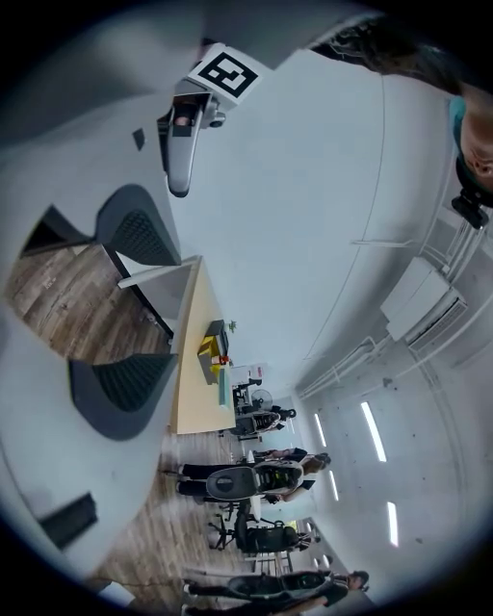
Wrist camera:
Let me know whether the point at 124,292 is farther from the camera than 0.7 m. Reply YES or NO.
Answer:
YES
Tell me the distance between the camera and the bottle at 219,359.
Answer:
0.76 m
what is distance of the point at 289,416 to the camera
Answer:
2.25 m
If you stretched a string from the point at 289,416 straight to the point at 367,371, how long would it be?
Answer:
2.37 m
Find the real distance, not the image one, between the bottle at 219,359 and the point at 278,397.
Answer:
5.73 m
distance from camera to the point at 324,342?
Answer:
2.64 m
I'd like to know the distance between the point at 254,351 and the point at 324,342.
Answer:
1.41 m
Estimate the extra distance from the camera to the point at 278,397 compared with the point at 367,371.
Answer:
2.32 m
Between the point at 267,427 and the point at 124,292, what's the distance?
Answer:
2.80 m
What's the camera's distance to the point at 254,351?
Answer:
2.39 m
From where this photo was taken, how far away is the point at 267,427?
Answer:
2.07 m
